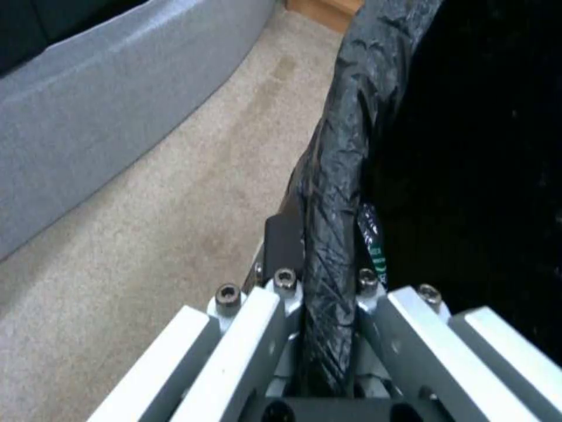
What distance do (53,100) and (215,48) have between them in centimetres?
31.8

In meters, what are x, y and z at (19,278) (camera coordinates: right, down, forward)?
(-0.385, 0.074, 0.414)

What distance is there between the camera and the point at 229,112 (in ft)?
2.119

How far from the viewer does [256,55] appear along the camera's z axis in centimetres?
76.5

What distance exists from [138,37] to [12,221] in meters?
0.270

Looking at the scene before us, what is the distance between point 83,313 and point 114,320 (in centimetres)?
4.5

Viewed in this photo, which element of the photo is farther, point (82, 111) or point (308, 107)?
point (308, 107)

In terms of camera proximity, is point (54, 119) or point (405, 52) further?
point (54, 119)

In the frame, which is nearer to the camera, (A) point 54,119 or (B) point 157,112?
(A) point 54,119

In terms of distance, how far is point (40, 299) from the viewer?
1.330 ft

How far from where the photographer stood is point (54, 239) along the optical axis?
44.9 centimetres

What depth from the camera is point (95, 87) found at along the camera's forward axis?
0.417 m

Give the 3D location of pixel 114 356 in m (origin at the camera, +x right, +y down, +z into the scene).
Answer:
(-0.229, 0.150, 0.388)

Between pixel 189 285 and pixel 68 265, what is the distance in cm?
18.5

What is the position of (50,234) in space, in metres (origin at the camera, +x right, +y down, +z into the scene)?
(-0.369, 0.028, 0.451)

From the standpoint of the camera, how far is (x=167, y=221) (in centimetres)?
49.5

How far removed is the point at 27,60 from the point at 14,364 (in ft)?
0.956

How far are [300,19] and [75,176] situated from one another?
0.711 m

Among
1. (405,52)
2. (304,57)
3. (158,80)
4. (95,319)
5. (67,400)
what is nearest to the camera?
(405,52)

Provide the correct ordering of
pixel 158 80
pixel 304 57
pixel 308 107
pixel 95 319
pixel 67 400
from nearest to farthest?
pixel 67 400 < pixel 95 319 < pixel 158 80 < pixel 308 107 < pixel 304 57

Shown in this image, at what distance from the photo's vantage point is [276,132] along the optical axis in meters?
0.639

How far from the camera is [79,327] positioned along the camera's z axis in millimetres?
397

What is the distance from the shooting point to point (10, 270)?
0.417 m
